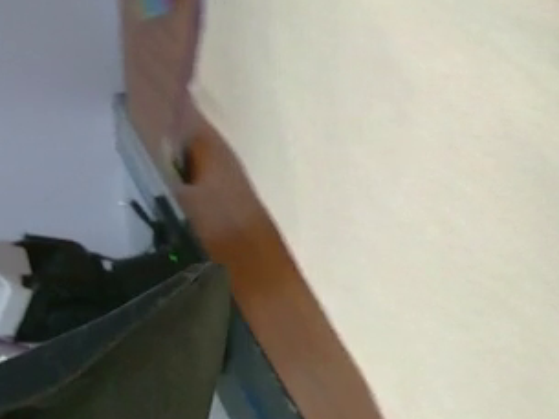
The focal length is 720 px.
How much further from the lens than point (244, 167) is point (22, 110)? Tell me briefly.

By about 36.0 cm.

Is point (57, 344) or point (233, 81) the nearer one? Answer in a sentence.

Point (57, 344) is in front.

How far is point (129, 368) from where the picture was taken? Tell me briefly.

Roughly 10.4 cm from the viewpoint.

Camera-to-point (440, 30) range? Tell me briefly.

About 25.6 cm from the camera.

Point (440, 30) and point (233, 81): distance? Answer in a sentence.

I'd say 24.5 cm.

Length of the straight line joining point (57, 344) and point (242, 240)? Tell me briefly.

44.3 cm or so.

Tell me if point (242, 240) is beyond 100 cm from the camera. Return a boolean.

false

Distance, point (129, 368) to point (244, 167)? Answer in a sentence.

That's roughly 39.9 cm.

